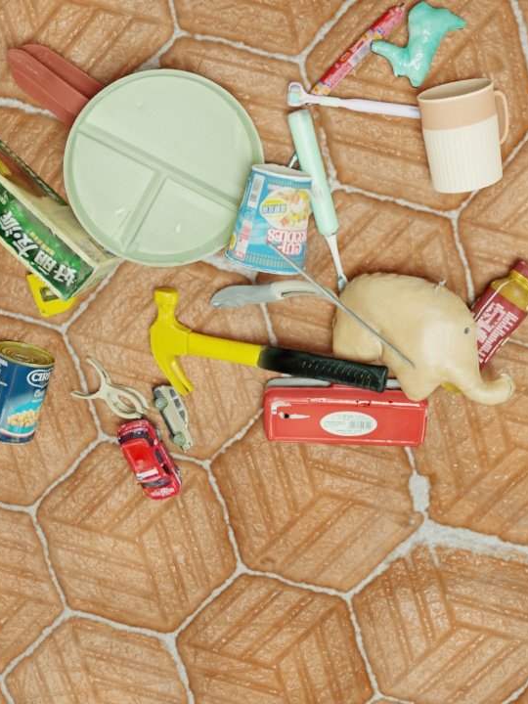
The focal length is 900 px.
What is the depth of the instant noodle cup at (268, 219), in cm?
102.9
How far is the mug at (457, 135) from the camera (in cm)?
100.6
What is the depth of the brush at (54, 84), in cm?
103.6
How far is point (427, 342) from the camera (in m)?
0.988
